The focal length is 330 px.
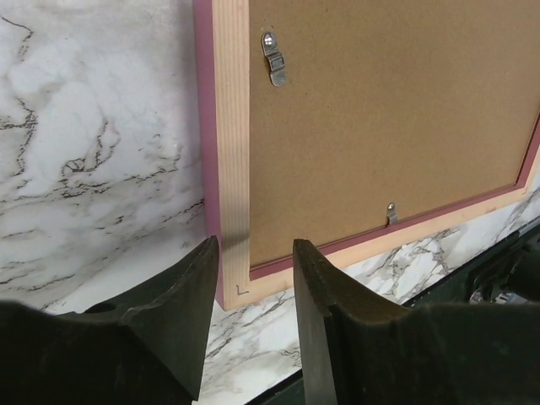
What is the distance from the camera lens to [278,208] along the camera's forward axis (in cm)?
17.9

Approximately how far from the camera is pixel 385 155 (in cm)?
20.8

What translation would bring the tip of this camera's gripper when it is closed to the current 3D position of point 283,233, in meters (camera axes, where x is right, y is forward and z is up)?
(0.012, 0.038, 0.004)

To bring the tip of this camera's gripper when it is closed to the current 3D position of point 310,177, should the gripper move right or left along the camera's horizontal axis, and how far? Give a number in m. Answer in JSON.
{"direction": "right", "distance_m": 0.027}

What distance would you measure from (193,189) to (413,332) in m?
0.14

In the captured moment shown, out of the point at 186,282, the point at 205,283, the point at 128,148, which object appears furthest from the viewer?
the point at 128,148

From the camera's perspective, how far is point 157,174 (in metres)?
0.15

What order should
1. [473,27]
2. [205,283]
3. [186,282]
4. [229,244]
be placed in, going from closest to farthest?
[186,282] < [205,283] < [229,244] < [473,27]

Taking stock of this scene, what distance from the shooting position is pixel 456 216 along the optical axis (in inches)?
10.61

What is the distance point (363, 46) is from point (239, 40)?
77mm

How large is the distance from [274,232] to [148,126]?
0.09 m

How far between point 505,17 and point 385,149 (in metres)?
0.13

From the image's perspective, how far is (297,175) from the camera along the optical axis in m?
0.18

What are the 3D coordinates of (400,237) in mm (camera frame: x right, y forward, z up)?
(92, 237, -22)

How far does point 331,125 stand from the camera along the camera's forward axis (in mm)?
178

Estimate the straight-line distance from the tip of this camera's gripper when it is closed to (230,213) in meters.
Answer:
0.02

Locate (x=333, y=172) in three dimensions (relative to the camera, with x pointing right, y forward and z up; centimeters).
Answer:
(3.5, 19.1, 2.0)

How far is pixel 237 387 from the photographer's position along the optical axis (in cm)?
23.3

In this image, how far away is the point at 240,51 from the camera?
0.419 feet

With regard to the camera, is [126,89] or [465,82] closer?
[126,89]

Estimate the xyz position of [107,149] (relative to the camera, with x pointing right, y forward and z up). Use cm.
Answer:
(-6.7, 13.4, 2.3)

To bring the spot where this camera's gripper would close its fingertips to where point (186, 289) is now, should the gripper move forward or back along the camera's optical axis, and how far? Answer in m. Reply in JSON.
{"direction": "back", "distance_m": 0.059}

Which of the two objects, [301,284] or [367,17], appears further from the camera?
[367,17]

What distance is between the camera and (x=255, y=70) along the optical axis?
14.4 centimetres

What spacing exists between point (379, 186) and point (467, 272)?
0.771 ft

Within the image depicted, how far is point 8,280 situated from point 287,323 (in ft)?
0.54

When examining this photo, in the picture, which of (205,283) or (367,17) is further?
(367,17)
